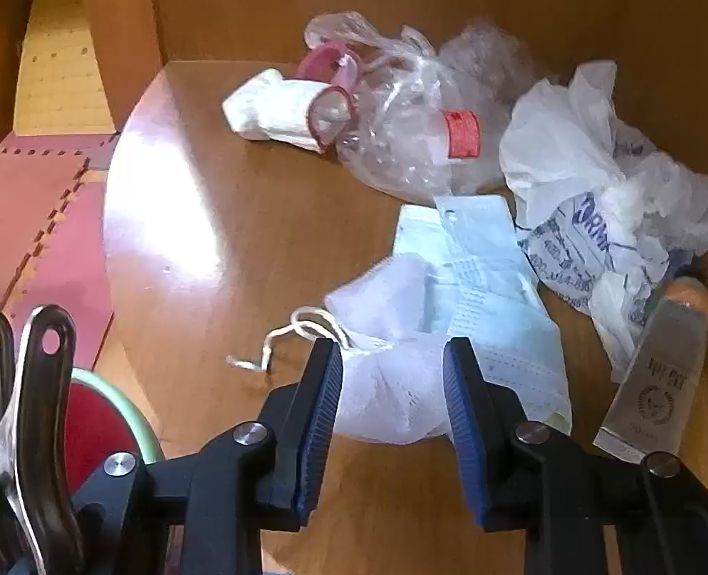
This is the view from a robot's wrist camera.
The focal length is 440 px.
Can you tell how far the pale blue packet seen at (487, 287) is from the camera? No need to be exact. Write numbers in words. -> one hundred eighty-one millimetres
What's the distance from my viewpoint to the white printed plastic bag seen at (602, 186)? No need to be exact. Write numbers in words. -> one hundred sixty-one millimetres
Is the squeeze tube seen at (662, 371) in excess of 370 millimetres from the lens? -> no
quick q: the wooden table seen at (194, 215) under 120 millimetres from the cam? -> no
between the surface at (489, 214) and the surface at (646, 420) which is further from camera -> the surface at (489, 214)
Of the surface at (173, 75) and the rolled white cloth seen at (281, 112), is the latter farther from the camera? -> no
